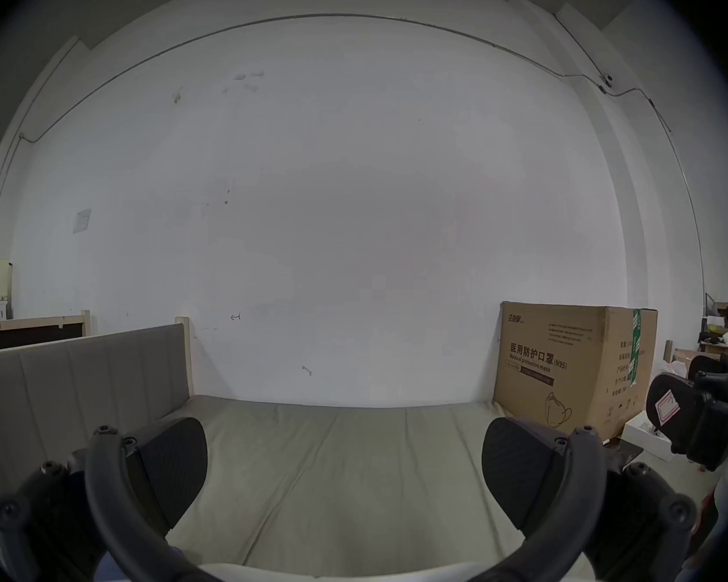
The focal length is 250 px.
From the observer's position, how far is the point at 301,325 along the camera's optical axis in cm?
103.0

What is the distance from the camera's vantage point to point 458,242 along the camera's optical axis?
3.594 feet

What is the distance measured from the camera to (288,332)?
40.33 inches

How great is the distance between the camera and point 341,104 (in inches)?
42.48

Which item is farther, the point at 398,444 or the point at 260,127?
the point at 260,127

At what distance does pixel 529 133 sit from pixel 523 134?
0.226 ft

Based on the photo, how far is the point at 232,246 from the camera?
101.6cm

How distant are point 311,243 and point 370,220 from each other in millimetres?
275

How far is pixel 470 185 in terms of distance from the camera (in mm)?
1111

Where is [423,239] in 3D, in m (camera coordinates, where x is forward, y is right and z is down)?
(1.083, 0.267, -0.231)

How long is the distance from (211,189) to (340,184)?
0.65 m

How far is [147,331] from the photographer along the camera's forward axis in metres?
0.69

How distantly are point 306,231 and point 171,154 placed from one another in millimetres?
1011

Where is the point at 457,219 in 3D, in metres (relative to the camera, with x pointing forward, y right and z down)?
(1.099, 0.445, -0.338)

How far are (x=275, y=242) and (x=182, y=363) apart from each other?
70.5 cm

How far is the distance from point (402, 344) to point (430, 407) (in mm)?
330

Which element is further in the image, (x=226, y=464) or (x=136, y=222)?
(x=136, y=222)

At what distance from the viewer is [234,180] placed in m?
1.03

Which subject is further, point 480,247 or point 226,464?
point 480,247

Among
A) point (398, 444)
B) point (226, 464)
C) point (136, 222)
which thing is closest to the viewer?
point (226, 464)

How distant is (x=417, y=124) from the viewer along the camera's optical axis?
43.44 inches

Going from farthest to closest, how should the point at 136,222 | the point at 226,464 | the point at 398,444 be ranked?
1. the point at 136,222
2. the point at 398,444
3. the point at 226,464

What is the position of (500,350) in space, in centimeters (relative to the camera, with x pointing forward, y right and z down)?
(110.1, 68.5, 28.5)
